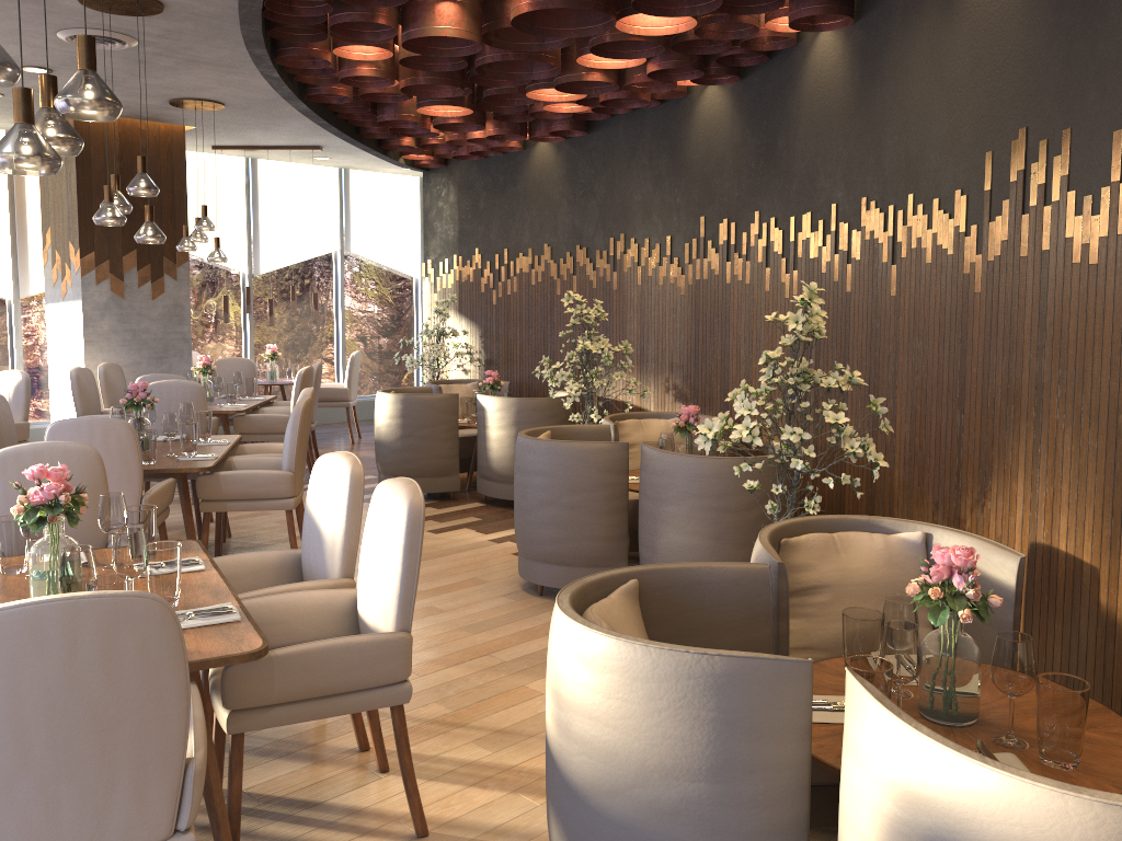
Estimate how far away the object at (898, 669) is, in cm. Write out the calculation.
Endpoints: (903, 619), (900, 707)
True size: about 20.1 cm
Size in pixels = sqrt((903 - 900)^2 + (707 - 619)^2) = 88 px
Focal length: about 970 px
Distance = focal length * true size / size in pixels = 970 * 20.1 / 88 = 221.6 cm
